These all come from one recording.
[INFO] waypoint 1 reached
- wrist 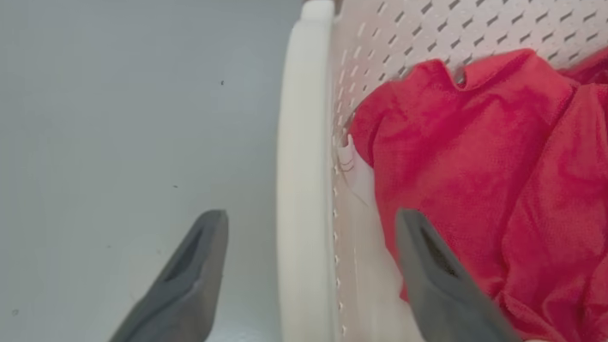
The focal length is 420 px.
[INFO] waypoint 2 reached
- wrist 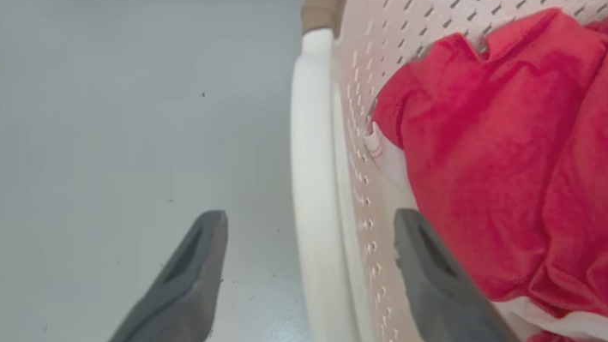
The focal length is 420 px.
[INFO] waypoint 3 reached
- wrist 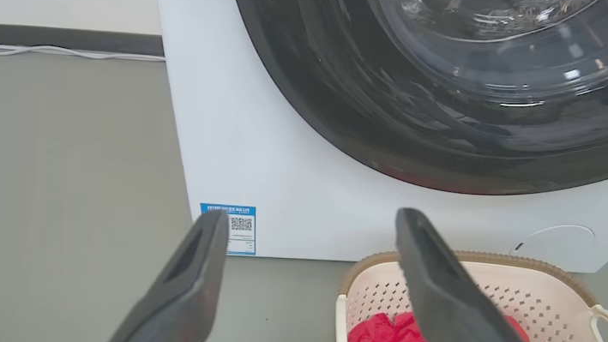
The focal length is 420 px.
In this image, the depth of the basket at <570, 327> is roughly 45.5 centimeters.
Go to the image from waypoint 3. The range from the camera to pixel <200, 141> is 44.1 centimeters.
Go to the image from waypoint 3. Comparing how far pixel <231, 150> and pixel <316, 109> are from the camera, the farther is pixel <231, 150>.
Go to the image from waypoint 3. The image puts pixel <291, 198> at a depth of 50.3 centimeters.
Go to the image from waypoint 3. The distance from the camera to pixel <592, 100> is 36.9 centimeters.
